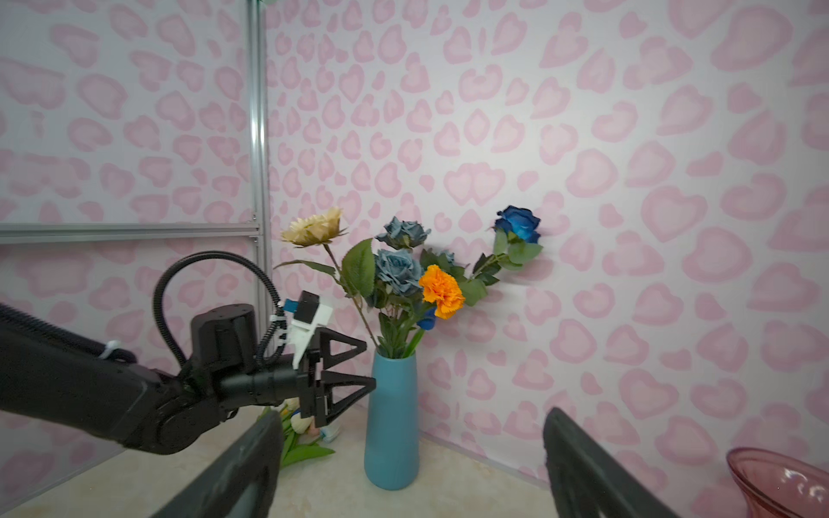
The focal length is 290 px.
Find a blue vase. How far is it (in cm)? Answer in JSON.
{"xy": [393, 432], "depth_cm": 47.6}
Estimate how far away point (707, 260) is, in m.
0.410
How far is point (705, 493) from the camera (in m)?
0.431
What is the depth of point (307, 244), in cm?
42.0
